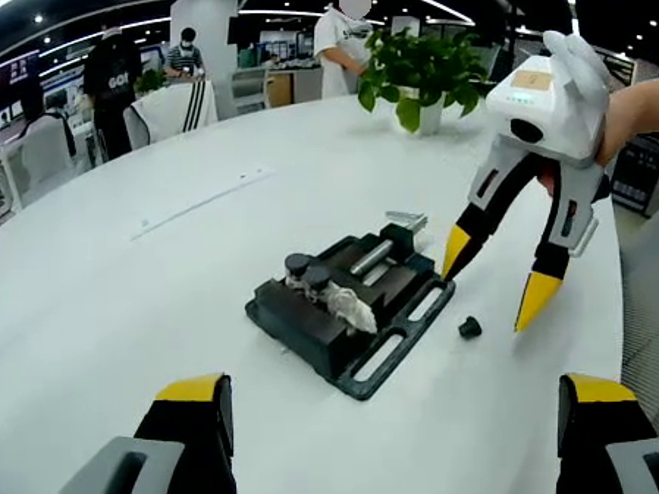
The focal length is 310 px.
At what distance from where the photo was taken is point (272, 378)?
0.213 metres

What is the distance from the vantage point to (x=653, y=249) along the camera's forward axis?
0.231 m

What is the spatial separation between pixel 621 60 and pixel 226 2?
22.553 feet

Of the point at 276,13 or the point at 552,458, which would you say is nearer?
the point at 552,458

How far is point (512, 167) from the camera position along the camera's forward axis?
7.92 inches

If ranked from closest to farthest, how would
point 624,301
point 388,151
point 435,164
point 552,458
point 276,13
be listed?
1. point 552,458
2. point 624,301
3. point 435,164
4. point 388,151
5. point 276,13

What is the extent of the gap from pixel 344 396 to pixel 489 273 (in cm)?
20.1

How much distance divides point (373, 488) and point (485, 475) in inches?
2.73

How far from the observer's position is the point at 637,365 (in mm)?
162

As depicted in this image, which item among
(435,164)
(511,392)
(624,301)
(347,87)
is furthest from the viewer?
(347,87)

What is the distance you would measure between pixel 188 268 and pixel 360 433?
25.4 cm

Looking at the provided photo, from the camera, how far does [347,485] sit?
0.144 m

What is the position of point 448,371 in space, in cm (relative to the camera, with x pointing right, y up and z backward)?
(8.5, -9.4, -20.5)

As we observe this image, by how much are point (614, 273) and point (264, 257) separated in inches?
17.07

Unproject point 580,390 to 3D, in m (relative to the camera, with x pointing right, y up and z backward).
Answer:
(0.082, -0.051, -0.071)

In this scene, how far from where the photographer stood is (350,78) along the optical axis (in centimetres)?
148.0

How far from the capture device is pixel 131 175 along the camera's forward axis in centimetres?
63.8

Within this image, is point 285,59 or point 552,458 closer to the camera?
point 552,458

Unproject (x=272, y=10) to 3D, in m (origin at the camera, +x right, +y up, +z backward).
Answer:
(-1.330, 4.391, -4.558)

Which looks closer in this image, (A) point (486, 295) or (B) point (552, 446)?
(B) point (552, 446)

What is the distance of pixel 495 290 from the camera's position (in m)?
0.271

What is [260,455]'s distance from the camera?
0.163 metres

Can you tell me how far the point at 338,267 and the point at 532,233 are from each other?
0.925ft
